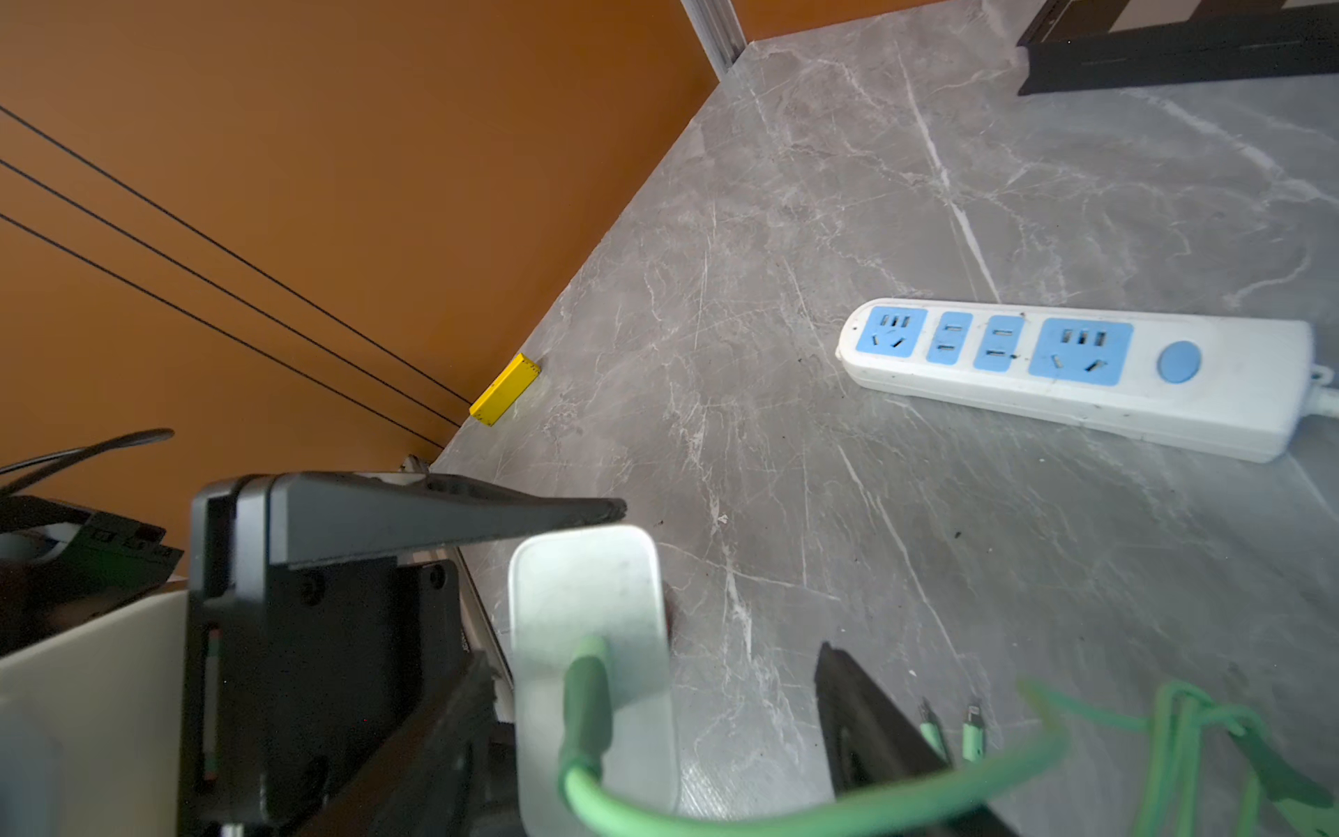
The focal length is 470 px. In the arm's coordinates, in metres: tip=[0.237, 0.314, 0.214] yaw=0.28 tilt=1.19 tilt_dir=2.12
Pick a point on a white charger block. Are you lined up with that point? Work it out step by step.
White charger block: at (586, 602)
Going straight down, the gripper lands at: (658, 677)
Error right in the image ≈ -0.007 m
Error up in the image ≈ 0.011 m
Image right, in the arm's axes = (cos(yaw), sin(yaw)) = (cos(0.28), sin(0.28)) = (0.961, 0.276)
Image up, in the arm's axes = (-sin(yaw), cos(yaw)) = (-0.276, 0.961)
Move = error right * image right + error up * image up = -0.007 * (0.961, 0.276) + 0.011 * (-0.276, 0.961) = (-0.010, 0.009) m
New position = tip + move = (0.237, 0.314) + (-0.010, 0.009) = (0.227, 0.323) m
Length of the move = sqrt((-0.010)^2 + 0.009^2) = 0.013 m
Lined up (within 0.02 m)? 0.013 < 0.02, so yes
